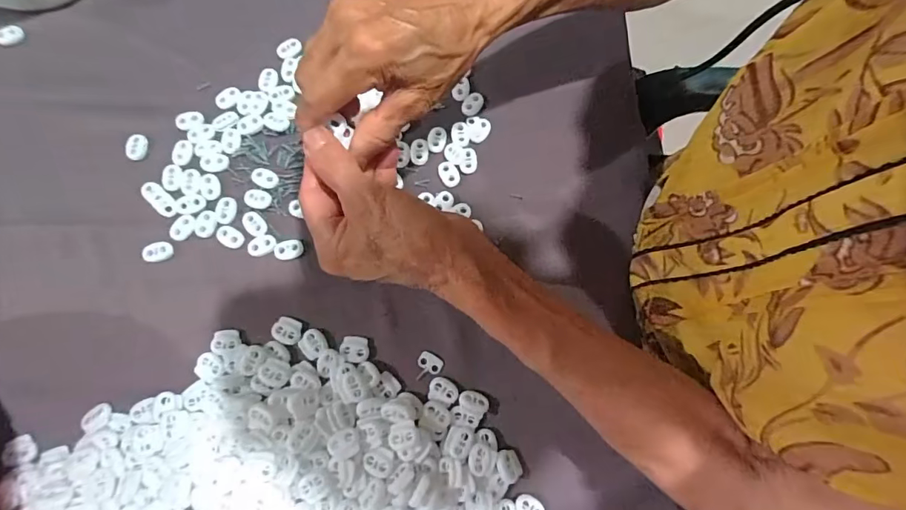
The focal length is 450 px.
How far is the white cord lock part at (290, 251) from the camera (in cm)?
36.1
